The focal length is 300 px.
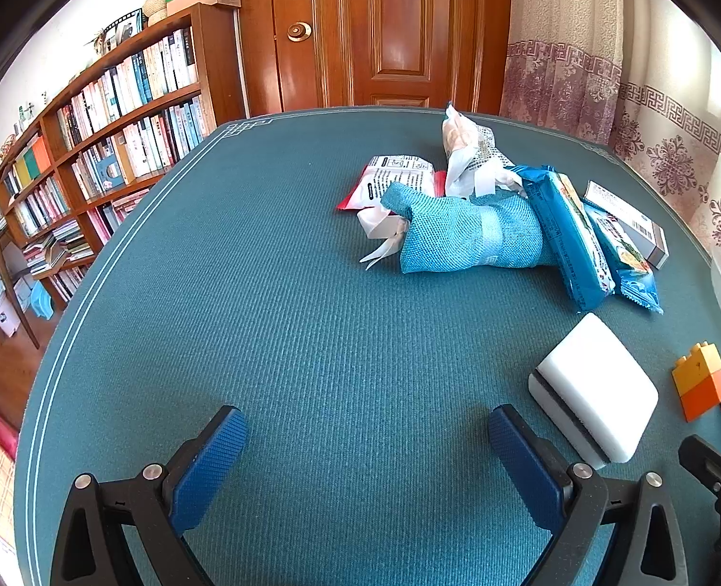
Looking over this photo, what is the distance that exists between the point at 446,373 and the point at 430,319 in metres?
0.030

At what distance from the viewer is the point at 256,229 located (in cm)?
19.8

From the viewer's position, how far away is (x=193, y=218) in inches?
8.63

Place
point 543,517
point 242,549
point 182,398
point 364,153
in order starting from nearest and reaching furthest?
point 543,517 < point 242,549 < point 182,398 < point 364,153

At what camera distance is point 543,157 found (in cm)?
30.5

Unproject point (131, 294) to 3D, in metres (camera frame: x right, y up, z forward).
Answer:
(-0.164, 0.004, 0.166)

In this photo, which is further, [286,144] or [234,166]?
[286,144]

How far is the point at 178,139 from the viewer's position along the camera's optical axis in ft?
2.404

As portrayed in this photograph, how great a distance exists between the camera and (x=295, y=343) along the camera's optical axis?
13.6 cm

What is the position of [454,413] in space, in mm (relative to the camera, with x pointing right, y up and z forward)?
(39, -49, 110)

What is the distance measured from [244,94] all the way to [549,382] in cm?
108.7

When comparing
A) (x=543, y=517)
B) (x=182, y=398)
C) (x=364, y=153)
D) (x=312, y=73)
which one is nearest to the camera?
(x=543, y=517)

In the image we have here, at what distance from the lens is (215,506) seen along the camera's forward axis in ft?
0.277

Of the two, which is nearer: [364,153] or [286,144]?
[364,153]

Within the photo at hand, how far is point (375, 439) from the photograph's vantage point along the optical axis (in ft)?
0.343

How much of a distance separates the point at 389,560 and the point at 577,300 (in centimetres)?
15.7

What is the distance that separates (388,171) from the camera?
0.192 m

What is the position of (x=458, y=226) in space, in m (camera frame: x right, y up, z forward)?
(0.048, 0.034, 0.139)

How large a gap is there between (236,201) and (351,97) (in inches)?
31.70

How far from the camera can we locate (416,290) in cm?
15.4

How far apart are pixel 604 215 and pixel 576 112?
487 mm

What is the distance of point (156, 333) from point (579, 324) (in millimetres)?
221

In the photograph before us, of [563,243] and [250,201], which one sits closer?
[563,243]
